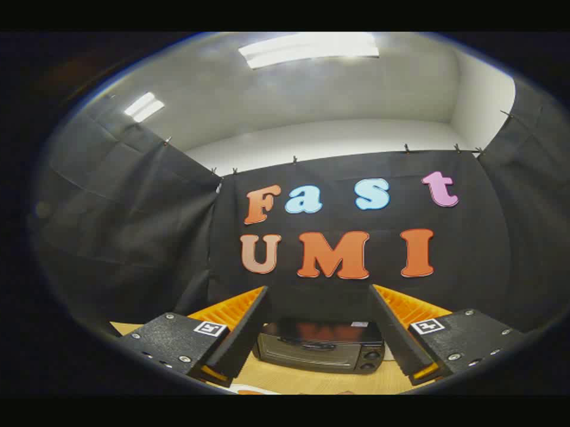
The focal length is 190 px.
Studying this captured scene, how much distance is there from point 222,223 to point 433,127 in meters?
3.005

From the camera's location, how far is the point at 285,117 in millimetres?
2440

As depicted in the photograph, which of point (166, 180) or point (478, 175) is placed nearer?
point (478, 175)

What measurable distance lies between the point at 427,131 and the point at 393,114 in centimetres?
55.7

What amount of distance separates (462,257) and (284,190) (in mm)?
1204

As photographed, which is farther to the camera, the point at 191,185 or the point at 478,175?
the point at 191,185

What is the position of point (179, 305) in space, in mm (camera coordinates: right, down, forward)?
(-802, 723, 1094)

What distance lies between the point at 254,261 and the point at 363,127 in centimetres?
227.9

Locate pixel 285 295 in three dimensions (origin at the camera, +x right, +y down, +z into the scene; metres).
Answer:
(-0.011, 0.547, 1.051)

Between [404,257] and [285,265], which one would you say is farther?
[285,265]

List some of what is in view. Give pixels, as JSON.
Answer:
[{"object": "black toaster oven", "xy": [320, 350]}, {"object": "wooden table", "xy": [314, 379]}]

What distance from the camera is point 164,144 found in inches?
44.82

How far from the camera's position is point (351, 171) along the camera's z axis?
3.756 ft

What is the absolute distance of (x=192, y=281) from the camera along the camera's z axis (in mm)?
1250

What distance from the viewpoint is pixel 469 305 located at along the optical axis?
53.4 cm

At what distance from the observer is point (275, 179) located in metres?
1.397

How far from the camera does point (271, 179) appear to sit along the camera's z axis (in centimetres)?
141.5

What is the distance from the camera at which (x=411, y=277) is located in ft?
2.530
